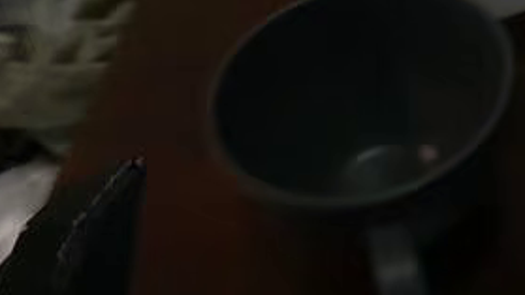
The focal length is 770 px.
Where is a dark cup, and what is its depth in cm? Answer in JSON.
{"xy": [362, 102], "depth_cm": 29.7}
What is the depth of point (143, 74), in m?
0.391
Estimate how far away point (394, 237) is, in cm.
22.8
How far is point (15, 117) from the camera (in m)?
0.976
